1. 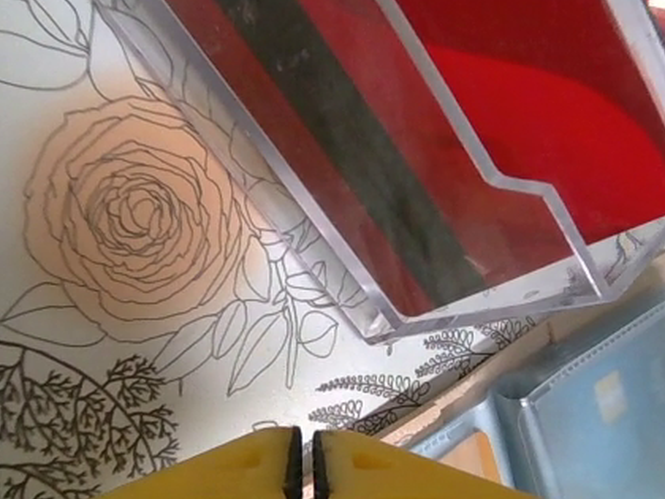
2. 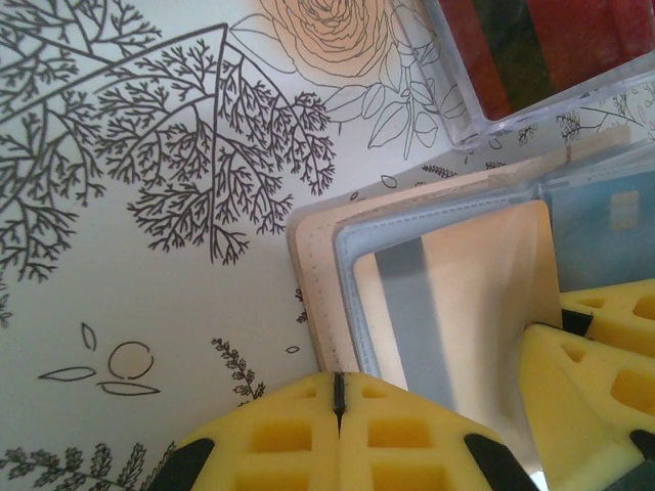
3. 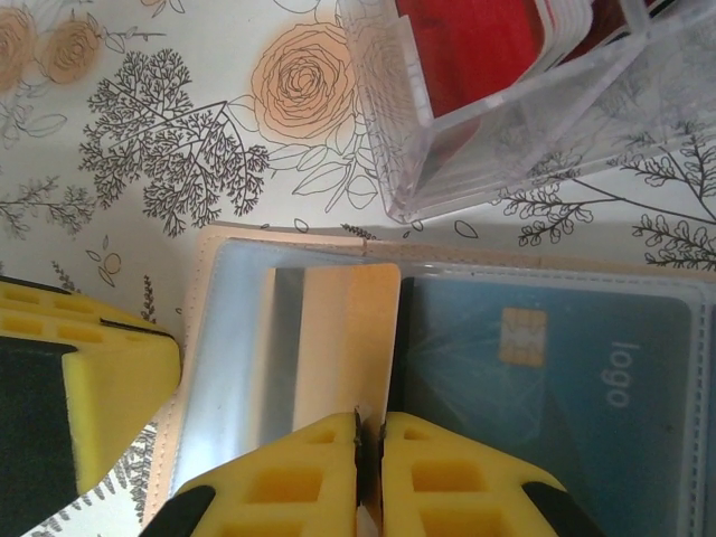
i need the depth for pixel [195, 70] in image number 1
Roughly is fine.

About 107 millimeters from the camera.

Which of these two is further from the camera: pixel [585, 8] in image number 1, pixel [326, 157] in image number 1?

Pixel [326, 157] in image number 1 sits farther back.

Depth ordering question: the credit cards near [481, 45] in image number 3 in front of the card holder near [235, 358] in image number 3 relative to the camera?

Yes

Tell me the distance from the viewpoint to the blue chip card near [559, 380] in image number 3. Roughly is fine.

Roughly 81 millimeters.

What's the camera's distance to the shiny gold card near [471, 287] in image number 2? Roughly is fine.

Around 104 millimeters.

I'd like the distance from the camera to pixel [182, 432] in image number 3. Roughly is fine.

Estimated at 134 millimeters.

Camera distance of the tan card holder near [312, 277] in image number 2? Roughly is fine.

Somewhere near 93 millimeters.

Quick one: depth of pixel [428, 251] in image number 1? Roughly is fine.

Around 113 millimeters.

